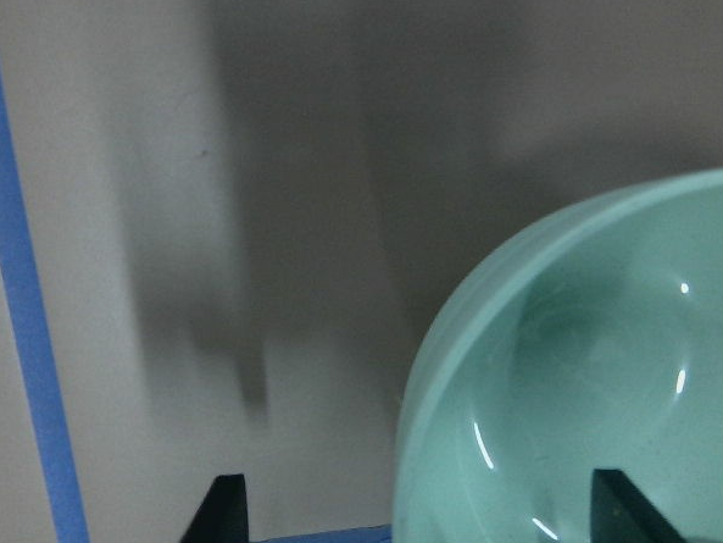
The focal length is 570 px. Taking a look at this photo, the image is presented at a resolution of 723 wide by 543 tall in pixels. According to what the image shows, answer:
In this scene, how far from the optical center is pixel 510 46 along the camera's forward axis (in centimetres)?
16.8

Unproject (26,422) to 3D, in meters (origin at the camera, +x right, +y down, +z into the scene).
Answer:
(-0.105, 0.047, 0.178)

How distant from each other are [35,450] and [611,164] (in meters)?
0.205

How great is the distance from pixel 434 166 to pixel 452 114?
0.016 meters

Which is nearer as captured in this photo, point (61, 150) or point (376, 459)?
point (61, 150)

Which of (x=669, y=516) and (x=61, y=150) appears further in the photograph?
(x=669, y=516)

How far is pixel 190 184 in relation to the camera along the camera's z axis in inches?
6.57

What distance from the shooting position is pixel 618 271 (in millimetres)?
174

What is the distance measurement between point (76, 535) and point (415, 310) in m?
0.136

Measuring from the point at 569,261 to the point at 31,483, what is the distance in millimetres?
185

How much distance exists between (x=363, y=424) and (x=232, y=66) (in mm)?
119

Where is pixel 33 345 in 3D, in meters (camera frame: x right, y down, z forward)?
(-0.099, 0.023, 0.173)

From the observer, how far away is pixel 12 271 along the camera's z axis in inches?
6.57

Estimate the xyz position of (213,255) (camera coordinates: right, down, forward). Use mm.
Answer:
(-45, -5, 173)

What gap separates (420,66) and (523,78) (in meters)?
0.032

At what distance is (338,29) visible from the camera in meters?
0.162

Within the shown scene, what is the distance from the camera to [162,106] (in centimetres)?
16.1

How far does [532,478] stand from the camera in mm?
184

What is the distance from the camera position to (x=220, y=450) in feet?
0.617

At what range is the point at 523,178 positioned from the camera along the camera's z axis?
0.178m

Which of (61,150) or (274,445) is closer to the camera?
(61,150)
